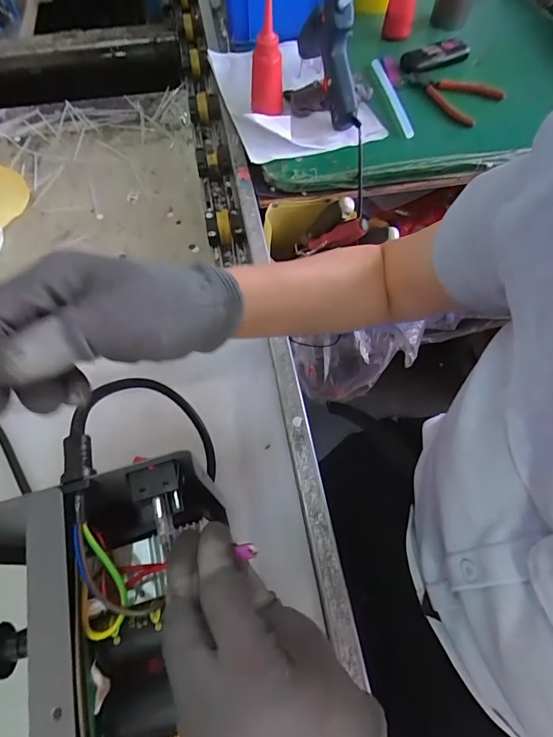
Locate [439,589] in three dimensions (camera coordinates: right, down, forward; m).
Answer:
(0.130, 0.176, 0.336)

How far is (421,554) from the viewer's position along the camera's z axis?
0.356 metres

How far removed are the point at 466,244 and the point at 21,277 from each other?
10.11 inches

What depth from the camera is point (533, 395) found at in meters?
0.227

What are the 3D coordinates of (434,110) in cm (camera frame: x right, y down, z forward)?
(24.0, -39.4, 62.4)

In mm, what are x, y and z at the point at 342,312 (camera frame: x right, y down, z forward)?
(54, -47, 340)

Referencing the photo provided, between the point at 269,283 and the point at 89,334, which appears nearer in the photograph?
the point at 89,334

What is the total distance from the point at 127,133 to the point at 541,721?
93.8 centimetres

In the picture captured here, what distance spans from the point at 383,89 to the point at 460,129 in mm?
143

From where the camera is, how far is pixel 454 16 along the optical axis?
72.0 cm

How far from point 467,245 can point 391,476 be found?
26.2 cm

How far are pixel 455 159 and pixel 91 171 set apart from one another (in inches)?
23.54

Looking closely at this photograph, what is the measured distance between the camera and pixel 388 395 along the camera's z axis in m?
1.356

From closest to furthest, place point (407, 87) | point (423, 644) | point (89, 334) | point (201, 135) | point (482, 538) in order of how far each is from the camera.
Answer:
1. point (89, 334)
2. point (482, 538)
3. point (423, 644)
4. point (407, 87)
5. point (201, 135)

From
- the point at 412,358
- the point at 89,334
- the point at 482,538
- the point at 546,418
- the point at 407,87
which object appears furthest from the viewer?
the point at 412,358

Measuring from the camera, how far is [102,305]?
186mm

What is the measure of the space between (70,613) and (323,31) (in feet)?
2.288

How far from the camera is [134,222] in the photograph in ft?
2.203

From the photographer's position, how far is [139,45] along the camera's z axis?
3.326 feet

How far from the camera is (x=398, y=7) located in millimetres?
697

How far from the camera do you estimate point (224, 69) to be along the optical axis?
2.338 feet

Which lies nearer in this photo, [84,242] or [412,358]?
[84,242]

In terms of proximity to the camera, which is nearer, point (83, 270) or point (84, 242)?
point (83, 270)
